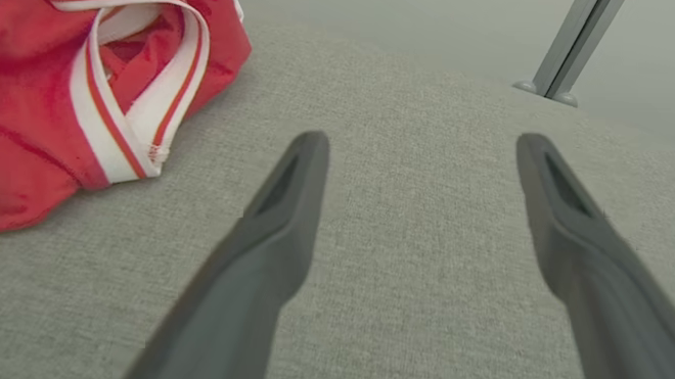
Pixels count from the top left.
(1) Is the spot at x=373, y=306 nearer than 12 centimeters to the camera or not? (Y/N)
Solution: N
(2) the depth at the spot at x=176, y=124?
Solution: 25.7 centimeters
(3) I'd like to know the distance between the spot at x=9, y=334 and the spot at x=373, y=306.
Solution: 12.9 centimeters
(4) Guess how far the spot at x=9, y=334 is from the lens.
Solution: 19.9 centimeters
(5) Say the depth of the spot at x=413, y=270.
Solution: 24.3 centimeters
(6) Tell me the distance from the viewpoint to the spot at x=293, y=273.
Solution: 8.6 centimeters
